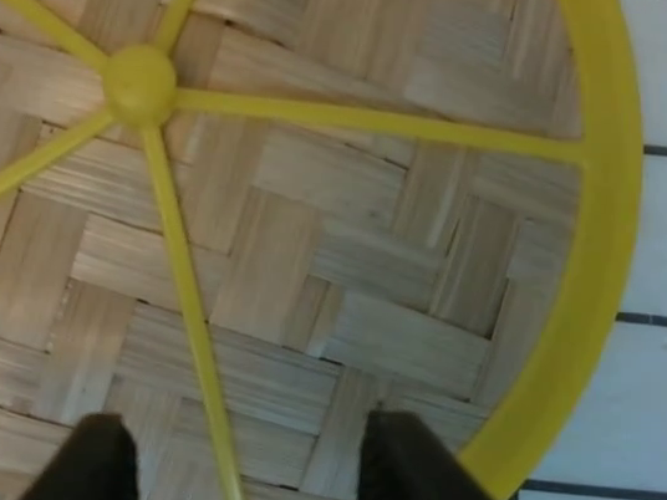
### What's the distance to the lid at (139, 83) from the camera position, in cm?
19.9 cm or so.

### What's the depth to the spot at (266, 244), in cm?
Around 21.6 cm.

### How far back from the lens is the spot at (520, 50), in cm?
Estimated at 23.9 cm.

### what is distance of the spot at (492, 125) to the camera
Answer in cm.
The spot at (492, 125) sits about 23.4 cm away.

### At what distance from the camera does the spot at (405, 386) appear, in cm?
Close to 22.6 cm.

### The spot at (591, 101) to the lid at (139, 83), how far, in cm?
It comes to 10.0 cm.

